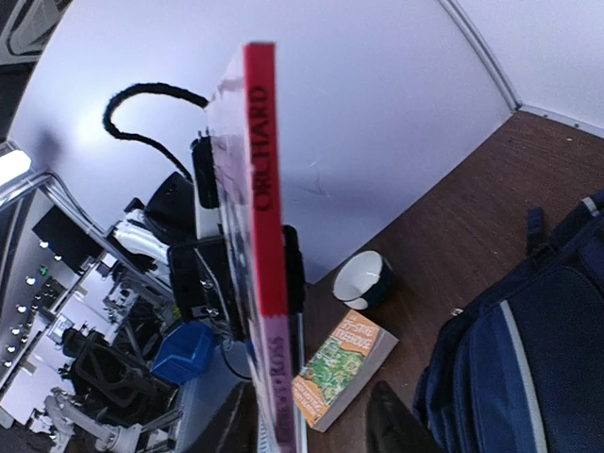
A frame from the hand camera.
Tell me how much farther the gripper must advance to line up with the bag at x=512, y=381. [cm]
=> 9.8 centimeters
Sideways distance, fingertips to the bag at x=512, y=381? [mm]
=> 199 millimeters to the right
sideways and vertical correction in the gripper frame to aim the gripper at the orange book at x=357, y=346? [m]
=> 0.080 meters to the right and 0.295 meters down
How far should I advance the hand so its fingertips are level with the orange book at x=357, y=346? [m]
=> 0.311 meters
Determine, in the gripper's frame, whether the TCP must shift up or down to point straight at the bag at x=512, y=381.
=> down
